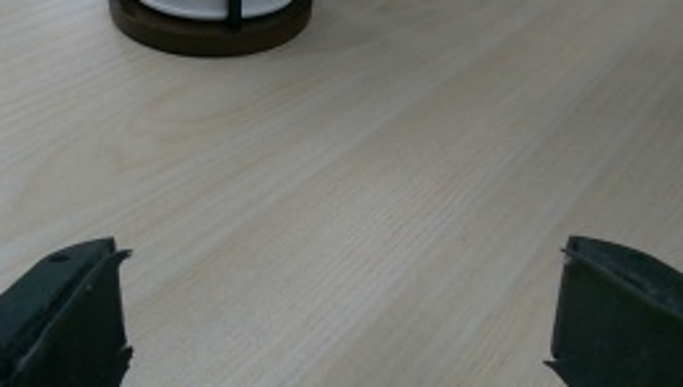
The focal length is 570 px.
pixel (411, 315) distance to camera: 17 centimeters
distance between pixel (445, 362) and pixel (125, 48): 21 centimeters
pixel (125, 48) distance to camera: 26 centimeters
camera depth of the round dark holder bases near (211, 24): 26 centimeters
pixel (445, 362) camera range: 16 centimeters
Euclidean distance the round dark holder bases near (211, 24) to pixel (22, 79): 9 centimeters
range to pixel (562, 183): 23 centimeters
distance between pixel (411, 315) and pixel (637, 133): 16 centimeters
